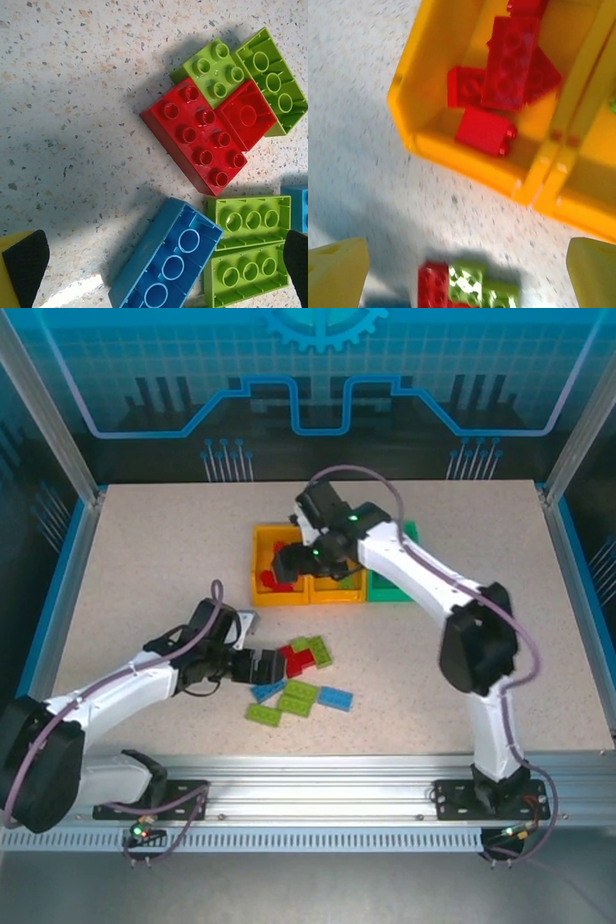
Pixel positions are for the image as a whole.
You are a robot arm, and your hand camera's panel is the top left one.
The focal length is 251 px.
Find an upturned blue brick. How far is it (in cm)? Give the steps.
Position in the image: (169, 256)
Endpoints: (137, 247), (193, 283)
Apparent size = √((193 - 137)² + (283 - 247)²) = 67 px
Physical size ≈ 3.5 cm
Depth = focal length · physical size / apparent size = 251 · 3.5 / 67 = 13.1 cm
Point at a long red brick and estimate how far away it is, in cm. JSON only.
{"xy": [198, 138], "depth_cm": 14.0}
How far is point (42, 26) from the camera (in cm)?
12.7
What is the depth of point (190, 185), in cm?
16.0
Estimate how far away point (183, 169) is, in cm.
15.4
